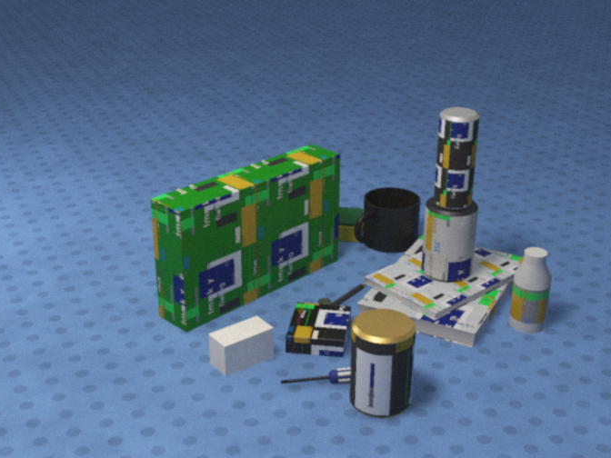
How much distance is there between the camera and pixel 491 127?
79.02 inches

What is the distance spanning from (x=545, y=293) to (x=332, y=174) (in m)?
0.36

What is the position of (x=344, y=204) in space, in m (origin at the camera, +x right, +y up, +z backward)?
(0.069, 0.045, -1.621)

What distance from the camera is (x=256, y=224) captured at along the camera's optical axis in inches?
49.68

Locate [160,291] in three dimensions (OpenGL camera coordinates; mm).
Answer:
(-197, -85, -1244)

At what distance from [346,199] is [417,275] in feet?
1.20

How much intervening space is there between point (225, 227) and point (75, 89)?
1.17 metres

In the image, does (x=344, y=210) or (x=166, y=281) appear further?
(x=344, y=210)

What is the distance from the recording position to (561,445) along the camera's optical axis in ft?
3.32

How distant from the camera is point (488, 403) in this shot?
1086mm

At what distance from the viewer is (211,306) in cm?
124.8

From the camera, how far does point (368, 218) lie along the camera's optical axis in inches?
56.83

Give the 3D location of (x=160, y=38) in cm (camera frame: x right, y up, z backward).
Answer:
(-43.1, 56.7, -271.8)

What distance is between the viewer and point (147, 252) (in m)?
1.45

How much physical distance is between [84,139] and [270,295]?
778 millimetres

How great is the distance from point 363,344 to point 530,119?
1.20 metres

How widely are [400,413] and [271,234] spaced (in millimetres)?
349

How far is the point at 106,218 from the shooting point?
1.56m

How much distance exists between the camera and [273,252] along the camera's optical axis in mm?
1305
